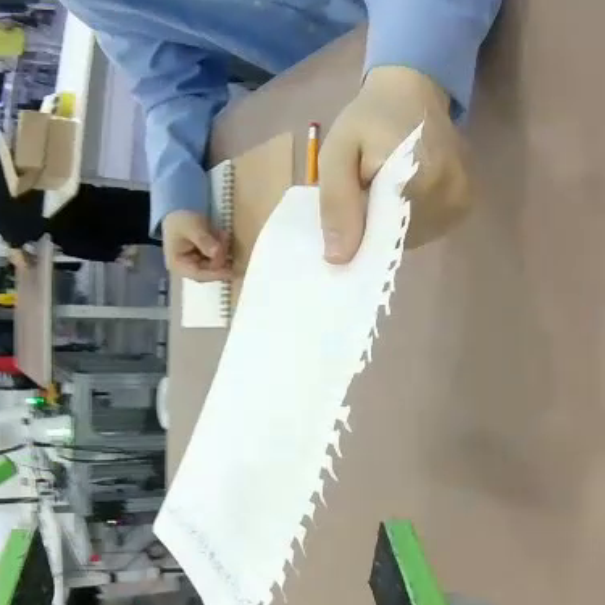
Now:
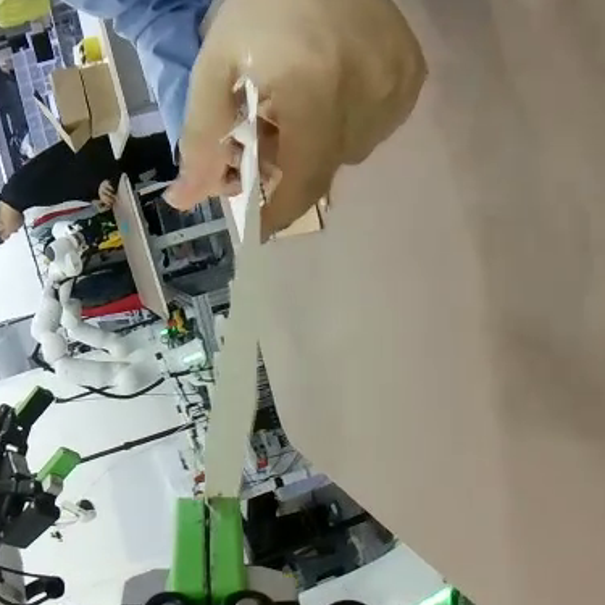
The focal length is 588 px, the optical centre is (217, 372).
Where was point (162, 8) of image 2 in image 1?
[185, 90]
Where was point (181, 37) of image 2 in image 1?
[195, 123]
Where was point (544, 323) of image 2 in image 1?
[499, 430]
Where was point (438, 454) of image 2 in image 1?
[356, 540]
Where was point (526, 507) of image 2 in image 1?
[444, 587]
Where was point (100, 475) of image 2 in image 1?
out of view
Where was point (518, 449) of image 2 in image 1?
[447, 535]
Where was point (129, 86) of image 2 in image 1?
[86, 151]
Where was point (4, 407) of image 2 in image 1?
out of view
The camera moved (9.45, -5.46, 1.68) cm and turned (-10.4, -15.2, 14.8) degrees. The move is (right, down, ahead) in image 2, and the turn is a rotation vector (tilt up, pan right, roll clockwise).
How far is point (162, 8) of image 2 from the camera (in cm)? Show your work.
Same point in image 1: (185, 90)
Lens distortion: too large to triangulate
Depth by eye ≈ 63.0 cm
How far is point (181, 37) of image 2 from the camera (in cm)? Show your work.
Same point in image 1: (195, 123)
Lens distortion: too large to triangulate
Depth by eye ≈ 64.4 cm
